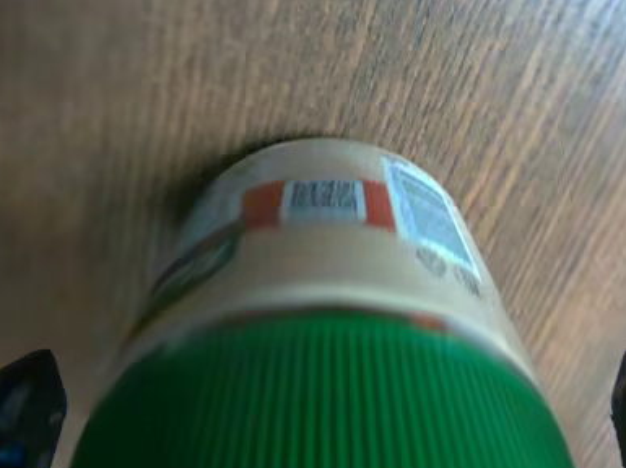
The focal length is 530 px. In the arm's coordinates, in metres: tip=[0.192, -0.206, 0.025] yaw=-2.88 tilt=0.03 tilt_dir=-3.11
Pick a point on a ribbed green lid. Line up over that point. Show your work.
Ribbed green lid: pixel (334, 395)
Spot straight below the gripper: (340, 262)
Gap right in the picture ≈ -0.003 m
Gap up in the picture ≈ 0.032 m, ignoring height (the point only appears below the landing spot because of the viewpoint)
Picture right, in the arm's axes = (cos(yaw), sin(yaw)) = (cos(-2.88), sin(-2.88)) = (-0.966, -0.259)
Picture up, in the arm's axes = (-sin(yaw), cos(yaw)) = (0.259, -0.966)
Move = gap right * picture right + gap up * picture up = -0.003 * (-0.966, -0.259) + 0.032 * (0.259, -0.966) = (0.011, -0.030) m
Goal = tip + move = (0.192, -0.206) + (0.011, -0.030) = (0.203, -0.236) m
Distance to move = sqrt(0.011^2 + (-0.030)^2) = 0.032 m
Lined up before moving (within 0.02 m)? 0.032 >= 0.02, so no
